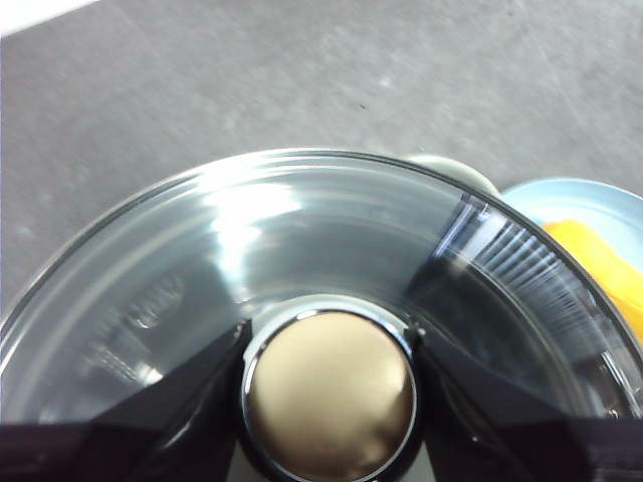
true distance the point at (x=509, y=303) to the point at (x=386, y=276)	4.7cm
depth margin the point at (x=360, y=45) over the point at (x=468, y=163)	6.8cm
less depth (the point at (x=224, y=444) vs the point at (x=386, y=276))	The point at (x=224, y=444)
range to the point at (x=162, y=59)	44.3cm
